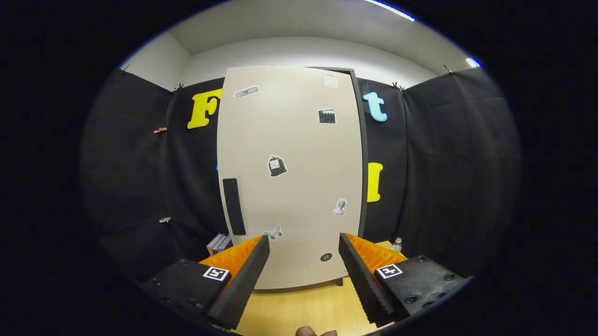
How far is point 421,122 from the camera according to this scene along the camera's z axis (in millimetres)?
676

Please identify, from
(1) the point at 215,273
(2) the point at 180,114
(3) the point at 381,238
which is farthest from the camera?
(3) the point at 381,238

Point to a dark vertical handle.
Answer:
(233, 206)

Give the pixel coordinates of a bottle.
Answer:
(396, 245)

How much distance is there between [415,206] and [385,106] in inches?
28.96

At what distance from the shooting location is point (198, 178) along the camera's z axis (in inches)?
26.40

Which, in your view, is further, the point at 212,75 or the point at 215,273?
the point at 212,75

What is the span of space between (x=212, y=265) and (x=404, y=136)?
1.045 m

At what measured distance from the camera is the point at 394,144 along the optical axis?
2.545 ft

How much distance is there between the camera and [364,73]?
0.805 meters

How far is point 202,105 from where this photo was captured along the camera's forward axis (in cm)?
64.0

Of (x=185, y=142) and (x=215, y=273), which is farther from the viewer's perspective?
(x=185, y=142)

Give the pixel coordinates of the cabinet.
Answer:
(289, 177)

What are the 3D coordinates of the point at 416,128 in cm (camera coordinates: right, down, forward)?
(71.0, -32.9, 71.8)

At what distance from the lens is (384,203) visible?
31.84 inches

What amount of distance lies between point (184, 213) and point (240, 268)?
0.904 meters

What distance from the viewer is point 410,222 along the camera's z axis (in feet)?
2.502

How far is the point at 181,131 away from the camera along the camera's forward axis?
25.19 inches

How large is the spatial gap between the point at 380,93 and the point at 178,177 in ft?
4.375

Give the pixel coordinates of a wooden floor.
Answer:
(299, 308)

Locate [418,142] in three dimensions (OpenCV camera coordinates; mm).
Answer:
(704, -221, 722)
